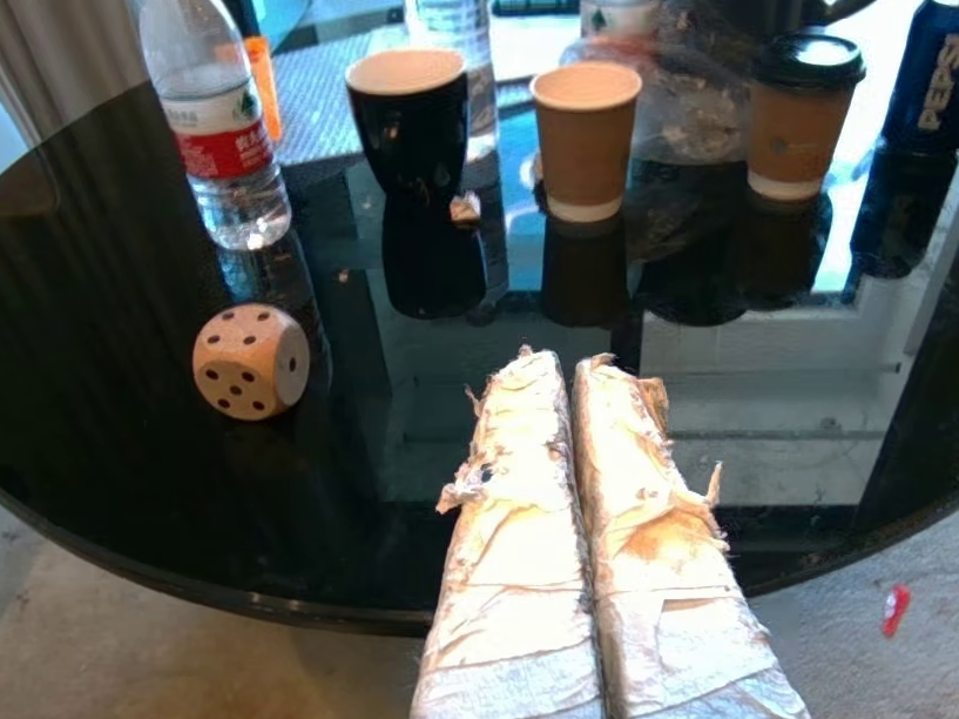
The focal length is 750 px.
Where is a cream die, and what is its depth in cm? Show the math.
Pixel: (251, 362)
Edge pixels: (251, 303), (251, 421)
Span in pixels = 421 - 303 = 118 px
Actual span ≈ 6.9 cm
Distance from the camera = focal length × actual span / span in pixels = 750 × 6.9 / 118 = 43.9 cm
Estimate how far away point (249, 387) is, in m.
0.429
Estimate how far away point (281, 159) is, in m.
0.698
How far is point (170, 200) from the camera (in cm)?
66.3
